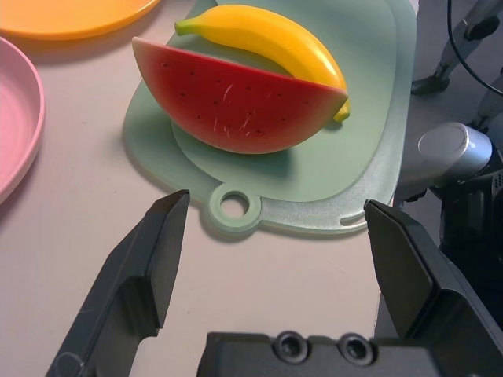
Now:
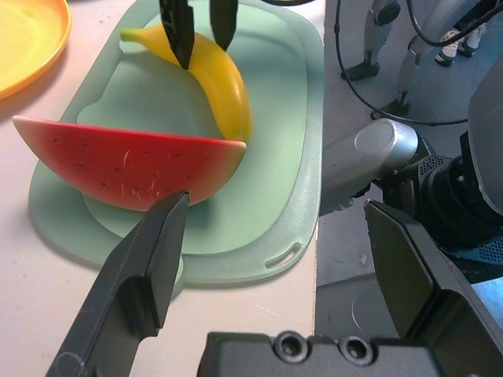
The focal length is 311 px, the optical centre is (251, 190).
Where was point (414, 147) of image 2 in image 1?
[487, 157]
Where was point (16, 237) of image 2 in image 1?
[109, 157]
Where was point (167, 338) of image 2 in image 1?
[237, 270]
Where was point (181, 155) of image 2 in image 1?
[282, 94]
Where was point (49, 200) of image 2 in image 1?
[142, 130]
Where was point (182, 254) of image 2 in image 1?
[261, 198]
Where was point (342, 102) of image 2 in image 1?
hidden
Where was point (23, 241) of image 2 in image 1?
[115, 162]
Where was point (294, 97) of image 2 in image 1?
[381, 74]
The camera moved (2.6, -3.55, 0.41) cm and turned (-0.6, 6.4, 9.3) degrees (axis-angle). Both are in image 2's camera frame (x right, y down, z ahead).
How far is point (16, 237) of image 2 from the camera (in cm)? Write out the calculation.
In image 1: (109, 157)
Lens distortion: small
Corrected for the turn = (109, 157) rotated by (0.6, -6.4, -9.3) degrees = (61, 179)
Shift in y = 179 - 237 = -58 px
Pixels from centre = 179 - 190 = -11 px
Depth = (focal length * move down - pixels from centre * move ahead) / shift = (311 * (-3.55) - (-11) * 0.41) / (-58) = (-1104.05 - (-4.51)) / (-58) = -1099.54 / (-58) = 19.0 cm
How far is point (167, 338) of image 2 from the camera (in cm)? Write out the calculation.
In image 1: (237, 270)
Lens distortion: small
Corrected for the turn = (237, 270) rotated by (0.6, -6.4, -9.3) degrees = (215, 271)
Shift in y = 271 - 338 = -67 px
Pixels from centre = 271 - 190 = 81 px
Depth = (focal length * move down - pixels from centre * move ahead) / shift = (311 * (-3.55) - 81 * 0.41) / (-67) = (-1104.05 - 33.21) / (-67) = -1137.26 / (-67) = 17.0 cm
